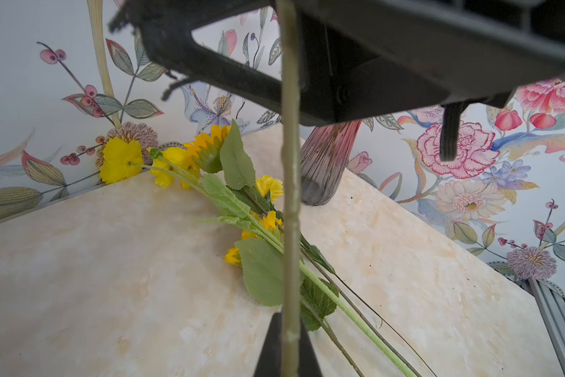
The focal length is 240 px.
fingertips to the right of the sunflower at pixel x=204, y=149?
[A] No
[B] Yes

B

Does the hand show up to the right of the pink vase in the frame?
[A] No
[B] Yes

A

